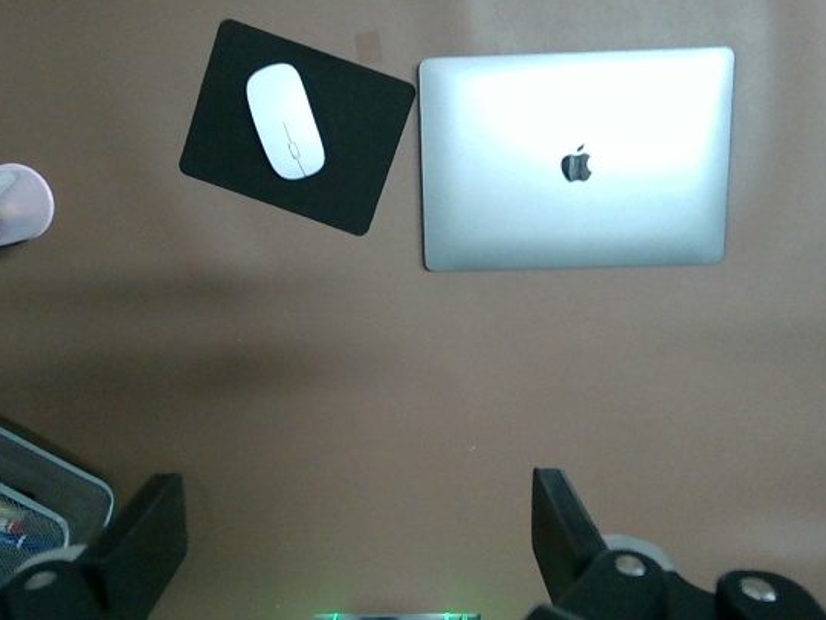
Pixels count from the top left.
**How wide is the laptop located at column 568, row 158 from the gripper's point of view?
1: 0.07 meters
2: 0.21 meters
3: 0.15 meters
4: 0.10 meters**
2

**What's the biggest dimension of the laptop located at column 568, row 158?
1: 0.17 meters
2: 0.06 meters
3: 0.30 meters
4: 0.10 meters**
3

